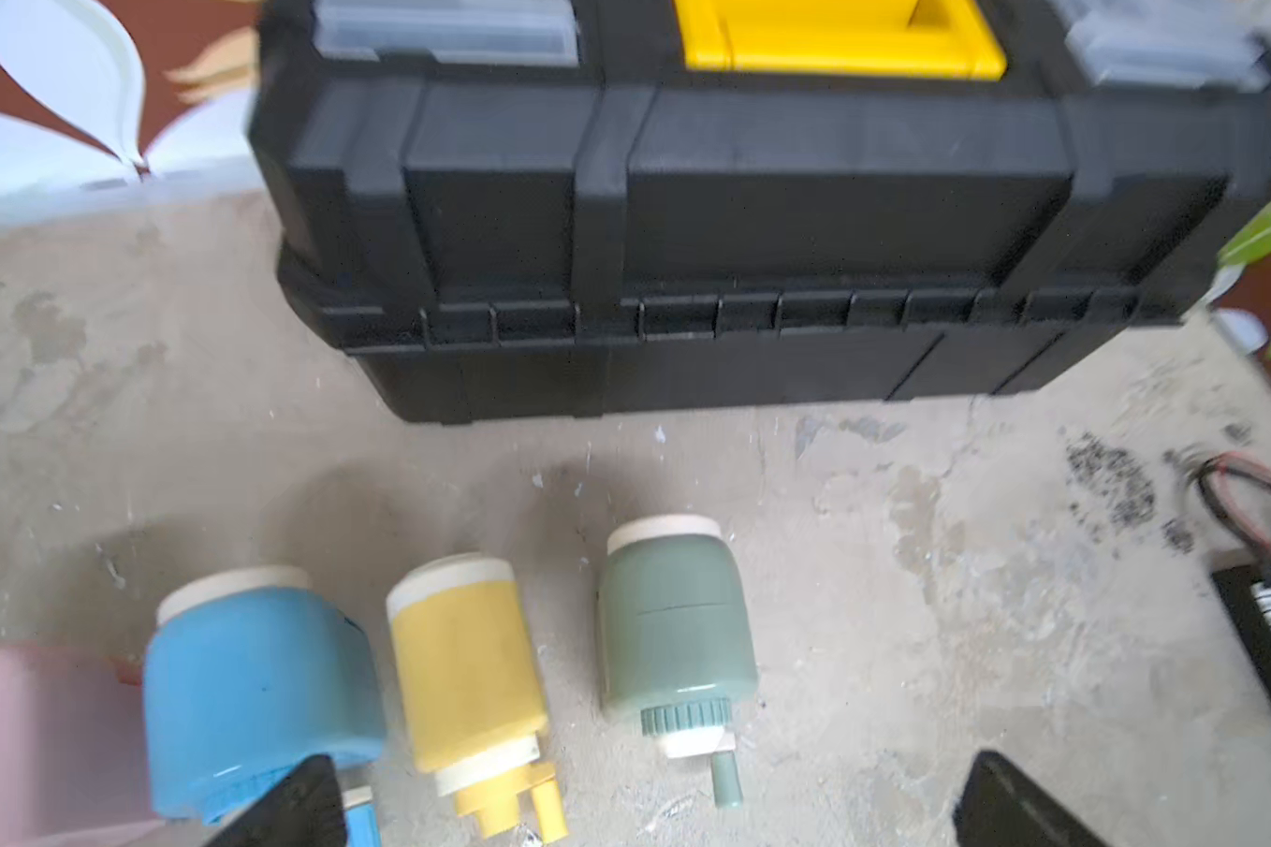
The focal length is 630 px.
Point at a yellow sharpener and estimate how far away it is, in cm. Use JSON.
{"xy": [465, 662], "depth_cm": 21.3}
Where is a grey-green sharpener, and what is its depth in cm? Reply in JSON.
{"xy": [677, 637], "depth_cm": 22.5}
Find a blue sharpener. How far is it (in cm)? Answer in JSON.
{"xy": [259, 691], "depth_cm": 20.2}
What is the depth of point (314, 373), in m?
0.344
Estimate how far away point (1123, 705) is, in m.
0.321
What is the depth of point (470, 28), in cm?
20.2
